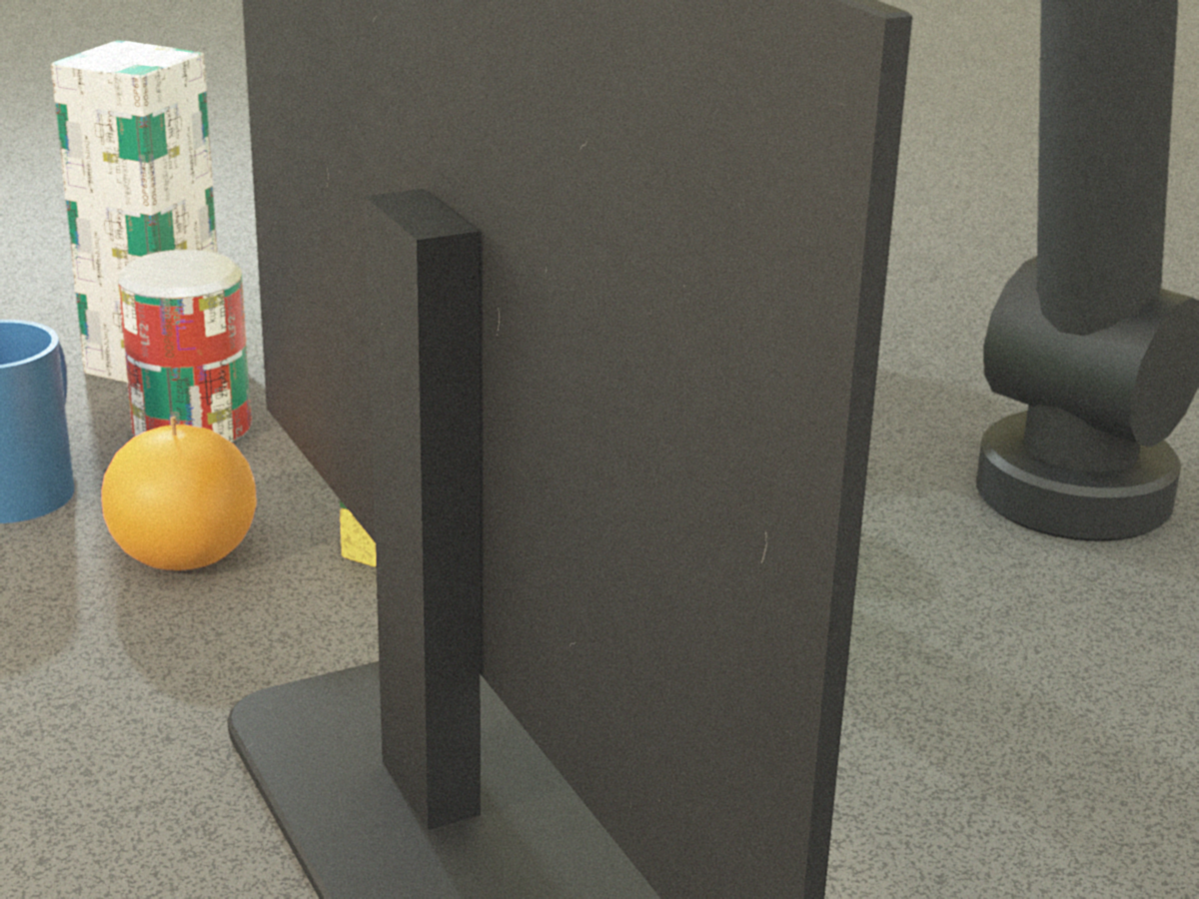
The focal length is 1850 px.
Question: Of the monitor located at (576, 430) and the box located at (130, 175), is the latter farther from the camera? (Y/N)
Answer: Y.

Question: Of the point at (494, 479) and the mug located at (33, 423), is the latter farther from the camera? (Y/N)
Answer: Y.

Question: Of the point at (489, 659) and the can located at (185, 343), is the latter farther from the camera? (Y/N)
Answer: Y.

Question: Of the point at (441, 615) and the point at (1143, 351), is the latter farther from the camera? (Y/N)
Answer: Y.

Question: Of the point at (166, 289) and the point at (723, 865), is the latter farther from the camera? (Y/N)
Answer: N.

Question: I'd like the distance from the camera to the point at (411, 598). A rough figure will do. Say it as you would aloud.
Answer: Seventy-six centimetres.

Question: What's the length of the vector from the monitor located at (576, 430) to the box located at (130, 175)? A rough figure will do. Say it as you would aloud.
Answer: Sixty-one centimetres.

